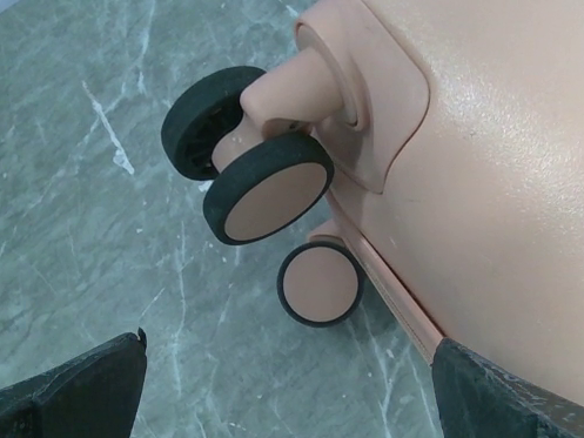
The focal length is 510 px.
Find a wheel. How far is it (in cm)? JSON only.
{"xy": [206, 112], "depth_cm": 18.5}
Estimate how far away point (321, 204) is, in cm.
38.2
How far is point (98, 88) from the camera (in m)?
0.43
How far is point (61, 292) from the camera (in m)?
0.40
